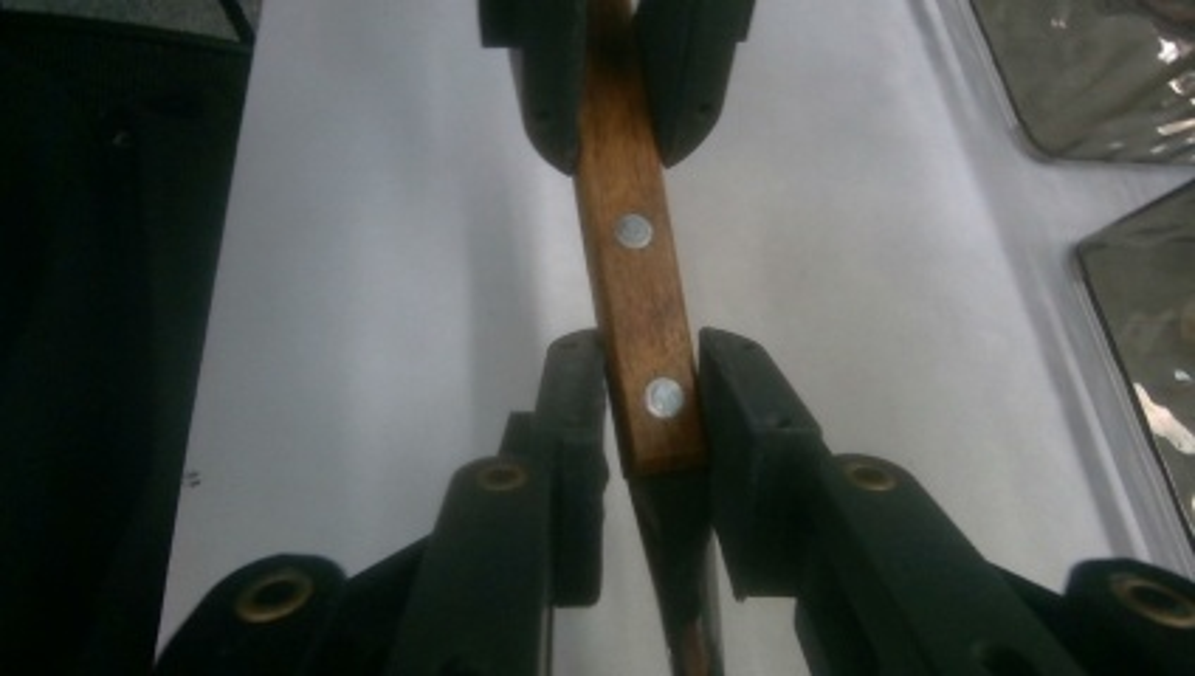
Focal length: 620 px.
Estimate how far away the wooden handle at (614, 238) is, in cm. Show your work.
Actual size: about 1.2 cm
Endpoints: (584, 244), (670, 229)
Size in pixels = sqrt((670 - 584)^2 + (244 - 229)^2) = 87 px
Depth = focal length * actual size / size in pixels = 620 * 1.2 / 87 = 8.6 cm
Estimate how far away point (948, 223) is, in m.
0.19
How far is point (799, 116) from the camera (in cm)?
18.8
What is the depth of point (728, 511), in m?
0.07
